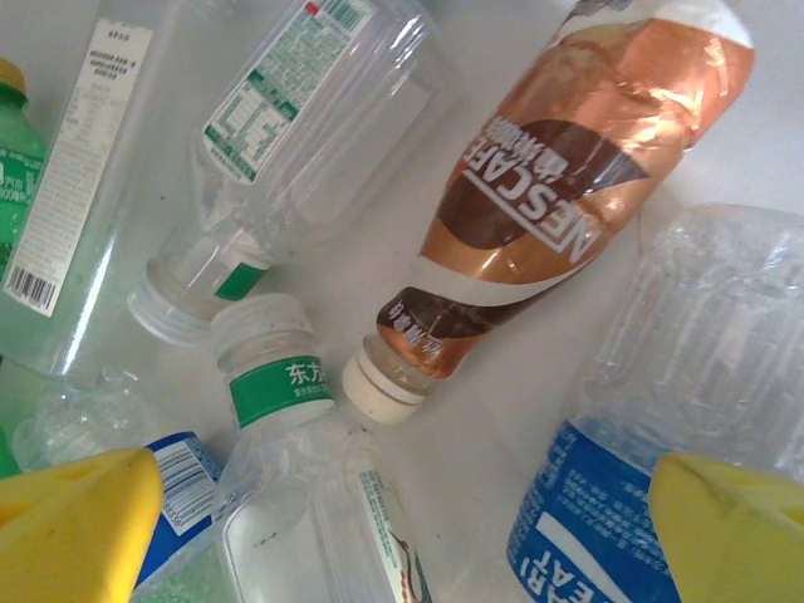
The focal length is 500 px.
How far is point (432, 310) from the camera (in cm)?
16.5
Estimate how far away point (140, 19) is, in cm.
20.0
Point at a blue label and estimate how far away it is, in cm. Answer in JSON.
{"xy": [584, 543], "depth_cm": 12.5}
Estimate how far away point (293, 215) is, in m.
0.18
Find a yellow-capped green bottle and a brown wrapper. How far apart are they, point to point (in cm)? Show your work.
Yellow-capped green bottle: at (23, 150), depth ≈ 25.4 cm
Brown wrapper: at (604, 116), depth ≈ 13.3 cm
Offset across the image ≈ 25.3 cm
Depth offset = 25.4 - 13.3 = 12.1 cm
Distance = √(offset across the image² + depth offset²) = √(25.3² + 12.1²) = 28.0 cm
